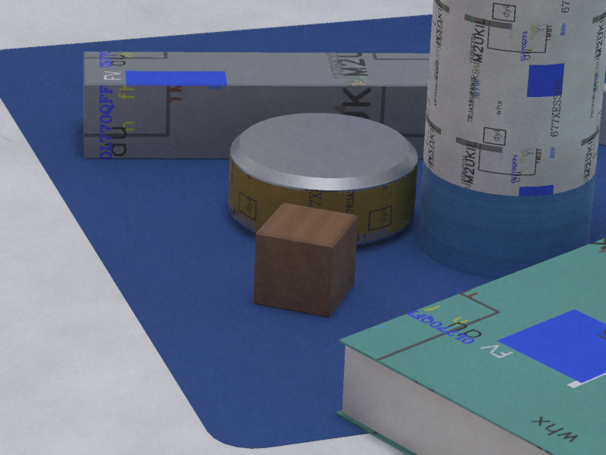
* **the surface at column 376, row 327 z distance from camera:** 916mm.
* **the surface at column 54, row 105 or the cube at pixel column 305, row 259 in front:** The cube at pixel column 305, row 259.
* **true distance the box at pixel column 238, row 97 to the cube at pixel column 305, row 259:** 167mm.
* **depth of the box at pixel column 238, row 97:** 1133mm.
